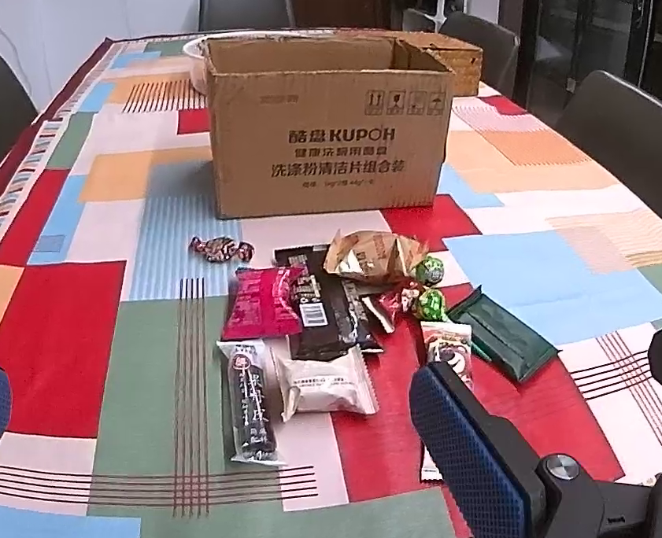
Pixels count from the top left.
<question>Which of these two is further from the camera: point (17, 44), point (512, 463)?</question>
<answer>point (17, 44)</answer>
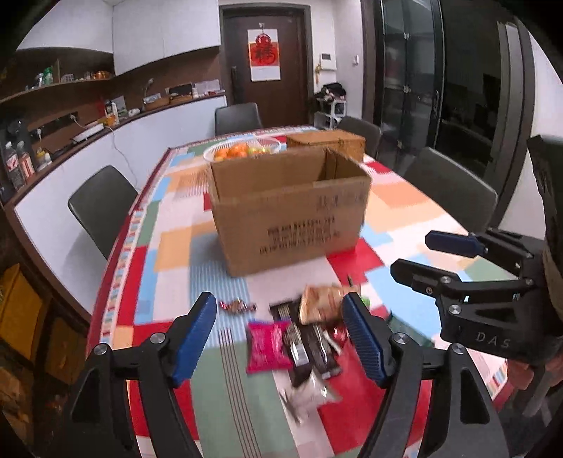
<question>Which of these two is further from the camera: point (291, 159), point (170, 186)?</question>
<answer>point (170, 186)</answer>
